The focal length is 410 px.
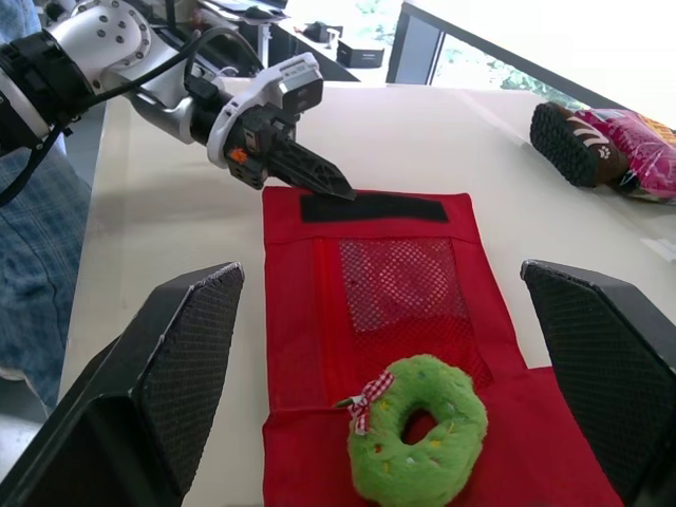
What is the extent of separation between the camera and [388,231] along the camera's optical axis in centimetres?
35.2

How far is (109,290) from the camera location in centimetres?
30.9

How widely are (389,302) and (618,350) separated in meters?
0.242

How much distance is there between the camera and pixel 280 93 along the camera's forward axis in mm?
343

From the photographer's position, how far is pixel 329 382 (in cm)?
25.8

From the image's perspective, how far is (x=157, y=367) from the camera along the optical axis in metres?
0.061

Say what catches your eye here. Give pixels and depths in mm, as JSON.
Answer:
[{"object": "plush", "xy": [423, 437], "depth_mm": 212}]

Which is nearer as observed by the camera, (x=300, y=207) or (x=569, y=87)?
(x=300, y=207)

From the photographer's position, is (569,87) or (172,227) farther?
(569,87)

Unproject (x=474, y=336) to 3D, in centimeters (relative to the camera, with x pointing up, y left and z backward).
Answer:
(-6.3, -9.9, -30.2)

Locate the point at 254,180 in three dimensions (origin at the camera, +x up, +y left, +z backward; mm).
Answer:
(59, 72, -349)

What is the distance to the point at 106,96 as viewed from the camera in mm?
323

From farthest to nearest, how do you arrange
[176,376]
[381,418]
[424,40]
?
[424,40] > [381,418] > [176,376]

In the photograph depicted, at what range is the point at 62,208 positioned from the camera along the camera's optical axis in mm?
549

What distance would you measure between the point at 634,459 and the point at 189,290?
0.079 metres

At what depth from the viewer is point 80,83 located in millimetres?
312

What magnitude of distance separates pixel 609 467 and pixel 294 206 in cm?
31.6

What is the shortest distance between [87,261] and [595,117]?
25.76 inches
